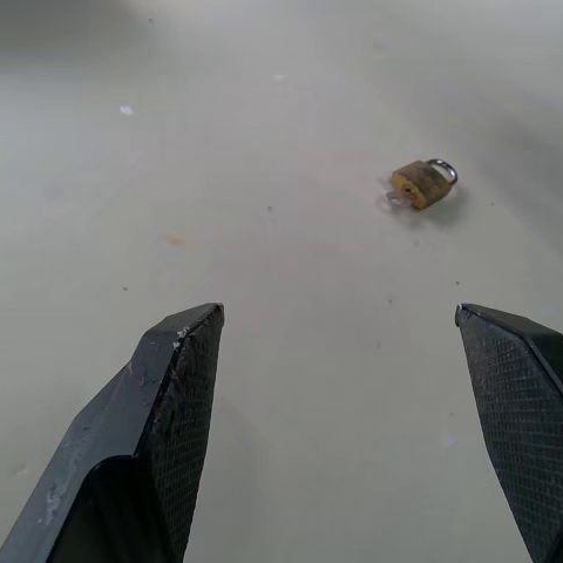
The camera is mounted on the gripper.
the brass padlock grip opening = 2.2 centimetres
